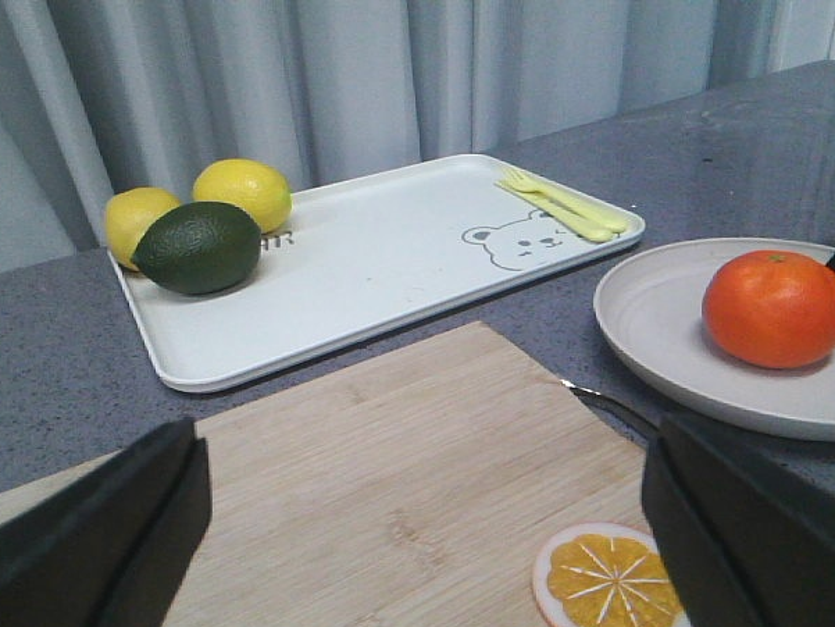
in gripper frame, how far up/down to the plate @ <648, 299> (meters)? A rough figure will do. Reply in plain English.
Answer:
The up/down offset of the plate @ <648, 299> from the tool axis, in the end effector's frame, is 0.08 m down.
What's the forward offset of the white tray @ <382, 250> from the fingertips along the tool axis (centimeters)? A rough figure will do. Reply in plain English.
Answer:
Projected onto the approach axis, the distance from the fingertips to the white tray @ <382, 250> comes to 43 cm.
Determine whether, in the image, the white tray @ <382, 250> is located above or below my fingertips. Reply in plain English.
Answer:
In the image, the white tray @ <382, 250> is above the fingertips.
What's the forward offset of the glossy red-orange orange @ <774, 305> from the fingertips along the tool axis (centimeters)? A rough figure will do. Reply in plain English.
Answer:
Projected onto the approach axis, the distance from the fingertips to the glossy red-orange orange @ <774, 305> comes to 24 cm.
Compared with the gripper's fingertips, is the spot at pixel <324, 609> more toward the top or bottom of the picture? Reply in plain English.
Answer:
The spot at pixel <324, 609> is closer to the bottom edge than the gripper's fingertips.
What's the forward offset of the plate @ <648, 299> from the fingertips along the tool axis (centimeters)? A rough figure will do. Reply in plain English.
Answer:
Projected onto the approach axis, the distance from the fingertips to the plate @ <648, 299> comes to 32 cm.
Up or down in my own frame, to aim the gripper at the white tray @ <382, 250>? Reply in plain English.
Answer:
In the end effector's frame, pointing straight at the white tray @ <382, 250> requires the gripper to move down.
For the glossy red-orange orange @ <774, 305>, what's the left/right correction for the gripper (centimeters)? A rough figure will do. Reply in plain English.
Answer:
The lateral move that lines the hand up with the glossy red-orange orange @ <774, 305> is 19 cm right.
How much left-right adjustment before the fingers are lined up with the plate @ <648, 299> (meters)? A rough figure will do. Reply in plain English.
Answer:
The sideways correction needed to align the end effector with the plate @ <648, 299> is 0.15 m right.
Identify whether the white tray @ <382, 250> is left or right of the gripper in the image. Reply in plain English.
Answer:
With the gripper as reference, the white tray @ <382, 250> sits to the left.
